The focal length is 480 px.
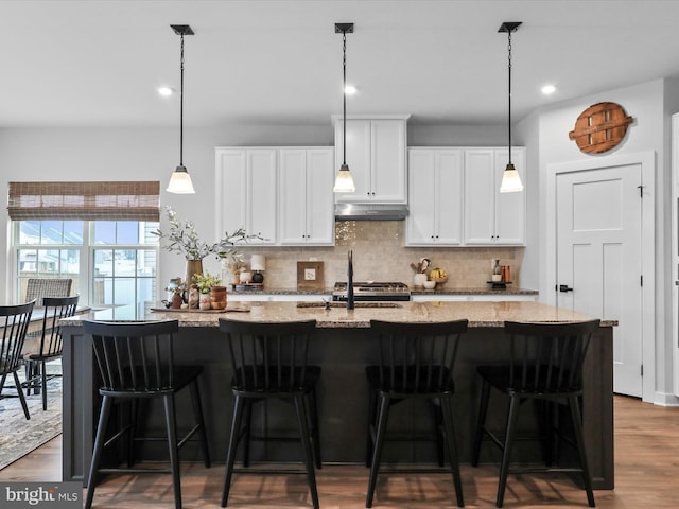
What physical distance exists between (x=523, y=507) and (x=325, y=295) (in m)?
2.68

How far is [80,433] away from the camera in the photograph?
2.47m

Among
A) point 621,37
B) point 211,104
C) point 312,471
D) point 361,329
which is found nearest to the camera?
point 312,471

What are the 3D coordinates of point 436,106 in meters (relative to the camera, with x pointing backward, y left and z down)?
(-4.60, -0.93, -1.42)

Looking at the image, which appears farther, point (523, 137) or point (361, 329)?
point (523, 137)

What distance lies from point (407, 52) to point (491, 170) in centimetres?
196

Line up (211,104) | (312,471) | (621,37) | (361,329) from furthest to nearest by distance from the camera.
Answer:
1. (211,104)
2. (621,37)
3. (361,329)
4. (312,471)

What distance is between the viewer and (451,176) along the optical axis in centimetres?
491

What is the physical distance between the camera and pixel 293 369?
2.22 meters

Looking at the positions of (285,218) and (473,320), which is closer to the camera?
(473,320)

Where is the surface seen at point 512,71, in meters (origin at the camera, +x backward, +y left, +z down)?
(-3.74, -1.36, -1.43)

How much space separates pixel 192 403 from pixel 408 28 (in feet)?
8.60

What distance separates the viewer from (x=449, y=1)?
107 inches

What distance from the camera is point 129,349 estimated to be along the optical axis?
2.16 metres

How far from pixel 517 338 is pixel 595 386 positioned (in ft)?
1.45

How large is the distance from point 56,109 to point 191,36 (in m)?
2.38

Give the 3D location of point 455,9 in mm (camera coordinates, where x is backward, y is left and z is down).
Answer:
(-2807, -681, -1440)

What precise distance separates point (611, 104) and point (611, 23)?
1303mm

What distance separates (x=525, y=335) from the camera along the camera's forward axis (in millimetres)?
2193

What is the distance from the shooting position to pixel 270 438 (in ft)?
8.41

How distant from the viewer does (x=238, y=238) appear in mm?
4965

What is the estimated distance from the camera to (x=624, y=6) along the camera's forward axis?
2.79 metres

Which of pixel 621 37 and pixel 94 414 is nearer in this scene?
pixel 94 414
